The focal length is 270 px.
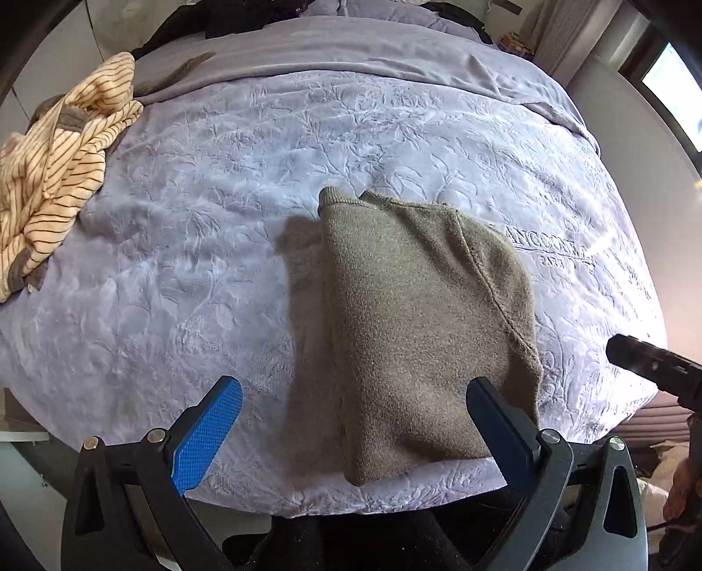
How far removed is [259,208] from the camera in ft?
0.952

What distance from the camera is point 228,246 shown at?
0.883 feet

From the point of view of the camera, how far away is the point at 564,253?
1.075ft

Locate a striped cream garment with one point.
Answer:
(56, 167)

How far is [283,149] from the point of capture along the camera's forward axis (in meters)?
0.323

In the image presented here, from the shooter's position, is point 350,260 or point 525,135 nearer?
point 350,260

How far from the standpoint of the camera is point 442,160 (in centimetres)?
34.6

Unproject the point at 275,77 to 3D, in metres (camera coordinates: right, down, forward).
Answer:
(-0.150, -0.432, 0.377)

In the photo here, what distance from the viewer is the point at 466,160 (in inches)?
13.91

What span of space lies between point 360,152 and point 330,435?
1.123ft

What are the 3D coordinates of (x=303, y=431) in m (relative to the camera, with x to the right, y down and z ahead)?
(-0.043, 0.117, 0.217)

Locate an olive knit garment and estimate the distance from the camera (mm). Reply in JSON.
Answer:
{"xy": [420, 316], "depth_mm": 228}

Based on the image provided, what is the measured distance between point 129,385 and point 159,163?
318mm

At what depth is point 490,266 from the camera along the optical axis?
25.3 centimetres

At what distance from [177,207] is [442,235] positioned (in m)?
0.322

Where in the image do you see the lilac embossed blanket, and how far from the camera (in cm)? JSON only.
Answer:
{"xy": [211, 246], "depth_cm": 26.7}

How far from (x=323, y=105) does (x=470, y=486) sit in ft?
1.800

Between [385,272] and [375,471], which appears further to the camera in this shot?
[385,272]

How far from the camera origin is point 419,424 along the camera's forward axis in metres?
0.190

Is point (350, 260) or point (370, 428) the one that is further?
point (350, 260)
